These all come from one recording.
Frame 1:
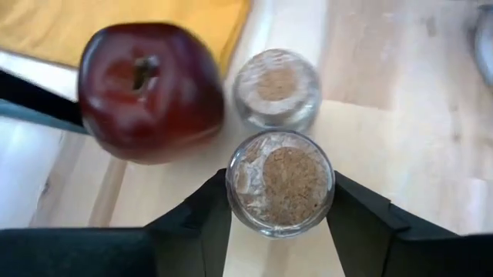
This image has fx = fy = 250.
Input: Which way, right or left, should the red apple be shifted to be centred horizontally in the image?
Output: Right.
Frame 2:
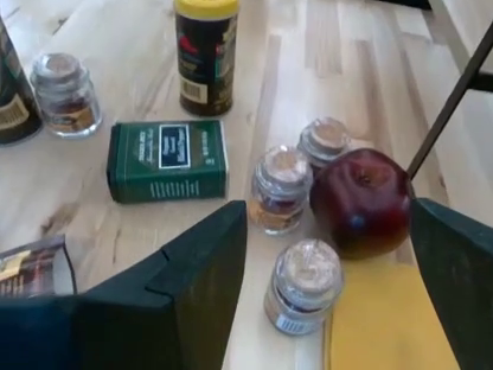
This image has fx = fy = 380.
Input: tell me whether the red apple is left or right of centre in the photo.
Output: Right.
